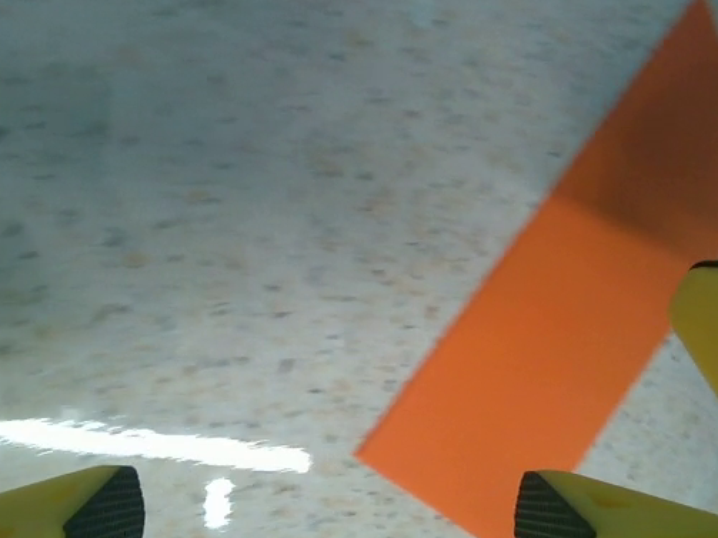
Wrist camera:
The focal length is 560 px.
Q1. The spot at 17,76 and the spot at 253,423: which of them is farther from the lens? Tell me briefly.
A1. Farther: the spot at 253,423

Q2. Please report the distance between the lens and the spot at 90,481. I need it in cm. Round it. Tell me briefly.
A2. Estimated at 8 centimeters.

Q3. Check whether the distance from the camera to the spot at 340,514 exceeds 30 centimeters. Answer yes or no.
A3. No

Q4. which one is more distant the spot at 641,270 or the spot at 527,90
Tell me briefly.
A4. The spot at 641,270 is more distant.

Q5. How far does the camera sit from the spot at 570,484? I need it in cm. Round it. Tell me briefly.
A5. Roughly 8 centimeters from the viewpoint.

